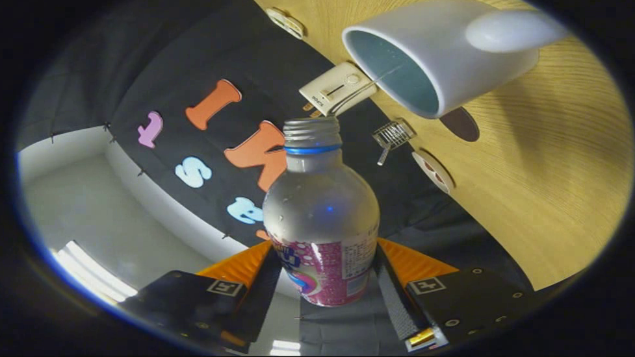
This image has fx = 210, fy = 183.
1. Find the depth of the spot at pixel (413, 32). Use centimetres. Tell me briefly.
7.8cm or so.
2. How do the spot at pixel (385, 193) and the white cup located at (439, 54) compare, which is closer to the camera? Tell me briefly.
The white cup located at (439, 54).
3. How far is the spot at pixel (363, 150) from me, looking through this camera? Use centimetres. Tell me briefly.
Roughly 102.3cm from the viewpoint.
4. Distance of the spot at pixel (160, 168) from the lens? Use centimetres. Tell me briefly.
I'd estimate 104.4cm.
